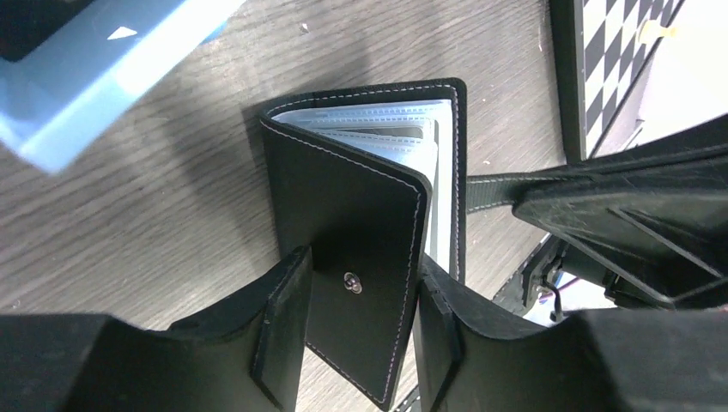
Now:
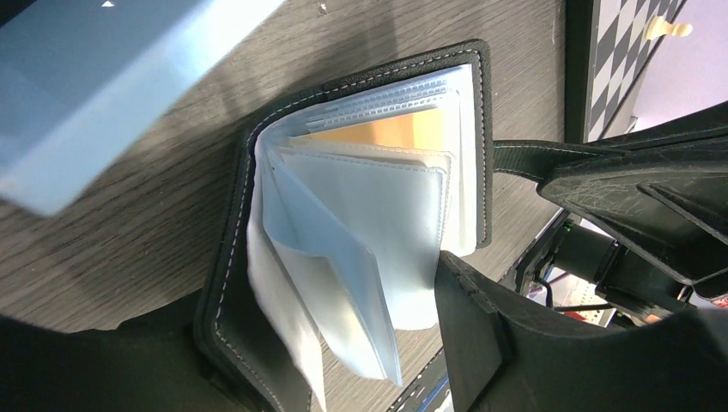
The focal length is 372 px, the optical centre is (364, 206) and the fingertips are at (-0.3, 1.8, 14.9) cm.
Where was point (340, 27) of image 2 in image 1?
[322, 44]
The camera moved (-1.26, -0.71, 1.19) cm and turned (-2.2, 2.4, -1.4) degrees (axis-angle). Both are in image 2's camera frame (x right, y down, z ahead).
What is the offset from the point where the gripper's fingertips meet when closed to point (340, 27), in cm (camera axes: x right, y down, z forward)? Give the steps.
In image 1: (322, 44)
Lens distortion: small
Corrected for the turn = (322, 44) rotated by (2.2, -2.4, 1.4) degrees = (309, 25)
Parallax in x = 309 - 340 = -31 px
Pixels from centre = 309 - 364 = -55 px
Depth = (focal length · move right - pixels from centre · move ahead) / parallax = (372 · (-1.26) - (-55) · 1.19) / (-31) = (-468.72 - (-65.45)) / (-31) = -403.27 / (-31) = 13.0 cm
Right of the camera = (x - centre x) · depth / focal length = (340 - 364) · 13.0 / 372 = -0.8 cm
Down from the camera = (y - centre y) · depth / focal length = (27 - 206) · 13.0 / 372 = -6.3 cm
Offset = (right, down, depth) - fingertips = (-0.8, -6.3, 13.0) - (-0.3, 1.8, 14.9) = (-0.5, -8.1, -1.9) cm
Between the fingers? no
